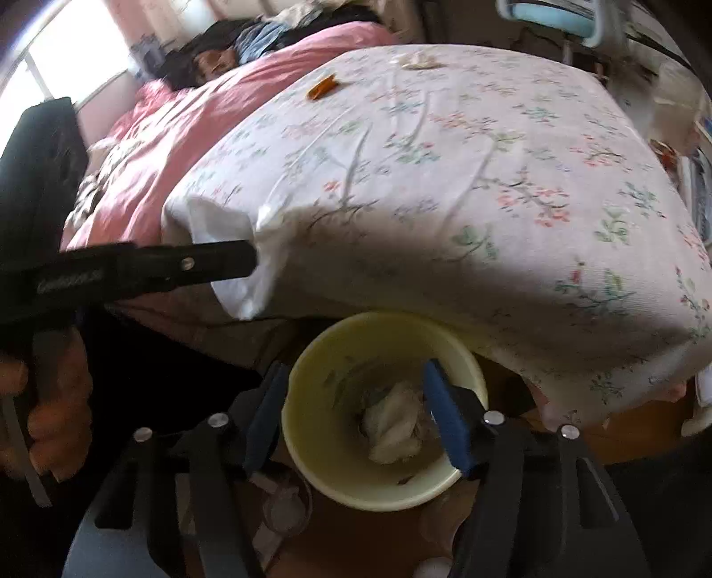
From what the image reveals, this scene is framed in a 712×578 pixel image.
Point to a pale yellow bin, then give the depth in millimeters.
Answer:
(378, 318), 298 millimeters

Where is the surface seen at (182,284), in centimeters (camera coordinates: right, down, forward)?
(-7.5, -0.7, 10.2)

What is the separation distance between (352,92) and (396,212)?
0.234 metres

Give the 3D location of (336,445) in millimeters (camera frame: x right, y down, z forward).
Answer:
(-28, 209, 354)

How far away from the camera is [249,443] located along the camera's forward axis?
0.217 feet

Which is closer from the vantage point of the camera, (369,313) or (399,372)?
(369,313)

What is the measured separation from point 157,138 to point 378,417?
0.618m

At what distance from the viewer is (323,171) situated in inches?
6.77

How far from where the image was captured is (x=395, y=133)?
0.180m

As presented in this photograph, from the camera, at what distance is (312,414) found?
12.79 inches

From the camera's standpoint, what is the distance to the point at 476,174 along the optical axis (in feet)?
0.446

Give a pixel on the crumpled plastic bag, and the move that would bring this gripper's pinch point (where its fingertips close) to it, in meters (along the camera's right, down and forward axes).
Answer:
[396, 422], offset (0.061, 0.151, 0.258)

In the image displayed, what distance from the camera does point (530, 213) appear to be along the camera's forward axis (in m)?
0.113

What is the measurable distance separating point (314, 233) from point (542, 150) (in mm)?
167

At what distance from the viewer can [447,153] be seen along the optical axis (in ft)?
0.501

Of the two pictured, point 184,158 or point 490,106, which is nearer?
point 490,106

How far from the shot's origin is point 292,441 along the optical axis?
258 mm

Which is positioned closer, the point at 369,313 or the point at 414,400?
the point at 369,313

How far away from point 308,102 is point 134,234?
0.881 ft
